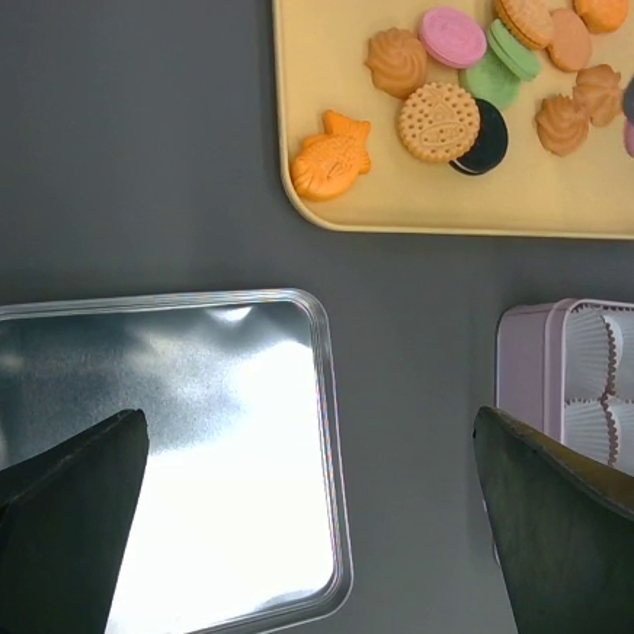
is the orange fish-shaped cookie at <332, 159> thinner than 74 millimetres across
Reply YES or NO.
YES
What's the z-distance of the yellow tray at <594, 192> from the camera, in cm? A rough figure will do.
about 41 centimetres
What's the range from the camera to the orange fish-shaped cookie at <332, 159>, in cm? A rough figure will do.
about 32 centimetres
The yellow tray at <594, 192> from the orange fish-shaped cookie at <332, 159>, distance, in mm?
about 215 millimetres
